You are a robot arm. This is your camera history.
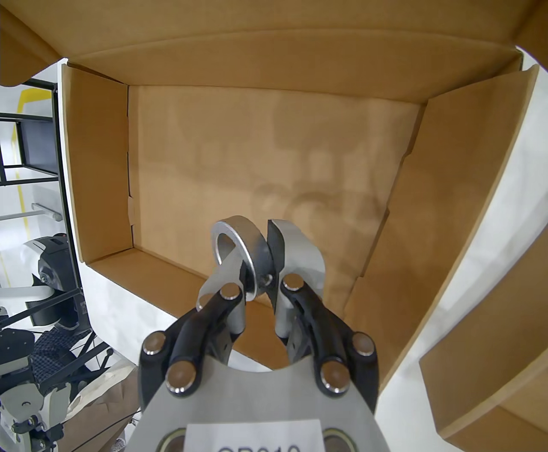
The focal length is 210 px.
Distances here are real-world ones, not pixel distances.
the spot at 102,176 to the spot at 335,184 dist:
9.7in
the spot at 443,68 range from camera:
3.6in
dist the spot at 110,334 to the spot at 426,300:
21.0in
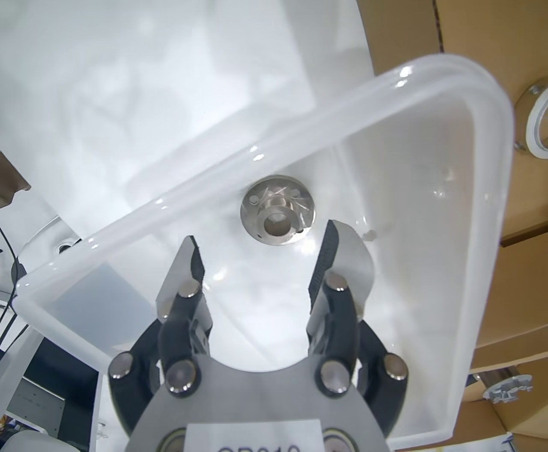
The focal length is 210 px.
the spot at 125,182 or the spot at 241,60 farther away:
the spot at 125,182
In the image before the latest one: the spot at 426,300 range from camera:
4.3in
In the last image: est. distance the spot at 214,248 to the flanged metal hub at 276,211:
3.3in
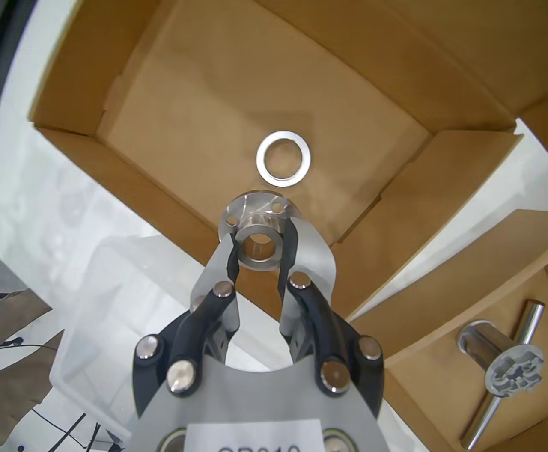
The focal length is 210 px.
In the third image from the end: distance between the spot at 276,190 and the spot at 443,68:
5.6in
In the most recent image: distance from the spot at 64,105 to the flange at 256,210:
8.4in
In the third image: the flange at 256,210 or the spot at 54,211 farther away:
the spot at 54,211
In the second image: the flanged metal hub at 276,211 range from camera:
5.8in
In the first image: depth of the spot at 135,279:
8.9in
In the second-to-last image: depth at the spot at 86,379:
20.5in
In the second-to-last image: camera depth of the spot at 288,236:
6.4in
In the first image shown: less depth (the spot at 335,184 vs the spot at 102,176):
the spot at 335,184
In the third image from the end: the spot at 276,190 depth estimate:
7.9in
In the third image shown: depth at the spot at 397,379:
9.0in
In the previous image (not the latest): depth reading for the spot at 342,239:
4.0in
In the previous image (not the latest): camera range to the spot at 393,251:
7.5in
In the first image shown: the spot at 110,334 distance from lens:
15.7in
